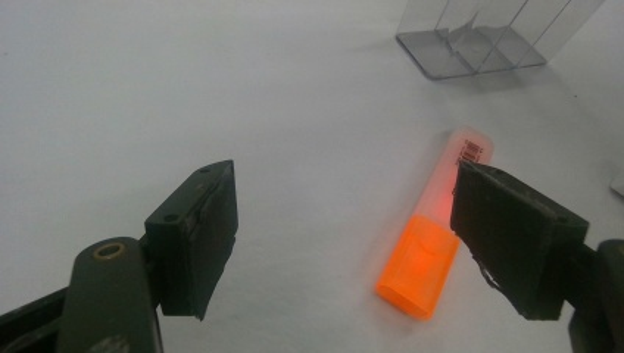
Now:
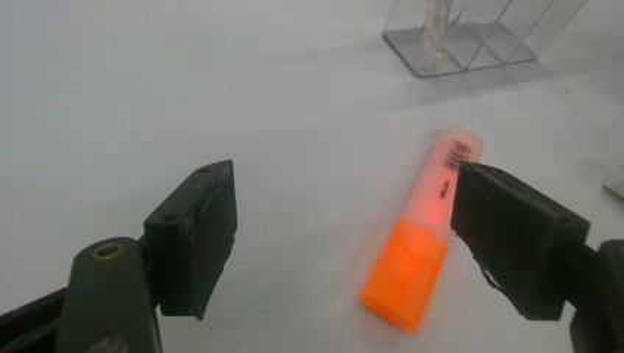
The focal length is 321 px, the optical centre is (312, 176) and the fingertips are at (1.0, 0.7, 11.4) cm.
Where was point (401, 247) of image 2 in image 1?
[415, 241]
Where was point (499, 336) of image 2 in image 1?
[506, 327]
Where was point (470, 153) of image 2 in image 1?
[480, 153]
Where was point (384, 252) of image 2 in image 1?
[399, 244]
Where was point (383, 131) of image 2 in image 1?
[396, 131]
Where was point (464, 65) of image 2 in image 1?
[475, 68]
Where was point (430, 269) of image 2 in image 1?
[443, 261]
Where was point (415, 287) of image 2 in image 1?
[428, 278]
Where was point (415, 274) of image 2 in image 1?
[428, 265]
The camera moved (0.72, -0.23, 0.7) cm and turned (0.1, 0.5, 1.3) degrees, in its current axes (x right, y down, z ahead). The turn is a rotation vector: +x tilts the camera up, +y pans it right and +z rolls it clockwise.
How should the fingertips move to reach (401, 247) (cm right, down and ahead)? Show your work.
Same point in image 1: (415, 241)
Lens distortion: small
With the camera's turn undone = (415, 241) rotated by (-0.1, -0.5, -1.3) degrees = (413, 239)
Parallax in x = 413 - 401 = 12 px
Pixels from centre = 413 - 312 = 101 px
Depth = (focal length · move right - pixels from centre · move ahead) / parallax = (321 · 0.72 - 101 · 0.7) / 12 = (231.12 - 70.7) / 12 = 160.42 / 12 = 13.4 cm
Right of the camera = (x - centre x) · depth / focal length = (401 - 312) · 13.4 / 321 = 3.7 cm
Down from the camera = (y - centre y) · depth / focal length = (247 - 176) · 13.4 / 321 = 3.0 cm
From the fingertips = (right, down, depth) - fingertips = (3.7, 3.0, 13.4) - (1.0, 0.7, 11.4) = (2.7, 2.3, 2.0) cm
If I closed now, would that point be between the fingertips? no
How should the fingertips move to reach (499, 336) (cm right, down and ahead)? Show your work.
Same point in image 1: (506, 327)
Lens distortion: small
With the camera's turn undone = (506, 327) rotated by (-0.1, -0.5, -1.3) degrees = (506, 322)
Parallax in y = 322 - 336 = -14 px
Pixels from centre = 322 - 176 = 146 px
Depth = (focal length · move down - pixels from centre · move ahead) / parallax = (321 · (-0.23) - 146 · 0.7) / (-14) = (-73.83 - 102.2) / (-14) = -176.03 / (-14) = 12.6 cm
Right of the camera ≈ 7.5 cm
Down from the camera ≈ 6.3 cm
From the fingertips = (right, down, depth) - fingertips = (7.5, 6.3, 12.6) - (1.0, 0.7, 11.4) = (6.5, 5.6, 1.2) cm
If I closed now, would that point be between the fingertips? no
